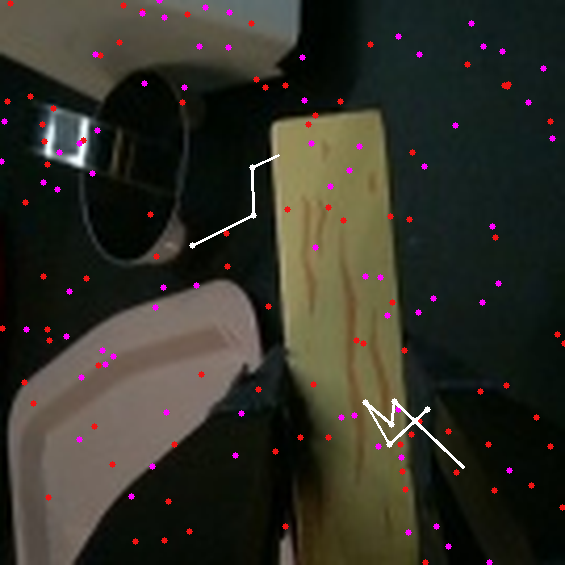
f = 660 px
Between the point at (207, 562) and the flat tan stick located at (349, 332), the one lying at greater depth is the flat tan stick located at (349, 332).
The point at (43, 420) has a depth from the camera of 0.306 m.
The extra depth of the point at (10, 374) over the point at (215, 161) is 0.085 m.
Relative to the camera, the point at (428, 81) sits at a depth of 0.218 m.
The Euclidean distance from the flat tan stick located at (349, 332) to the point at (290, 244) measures 0.017 m.
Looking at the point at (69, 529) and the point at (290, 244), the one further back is the point at (69, 529).
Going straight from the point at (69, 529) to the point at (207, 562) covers 0.247 m.
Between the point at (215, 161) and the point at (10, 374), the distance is 0.156 m.
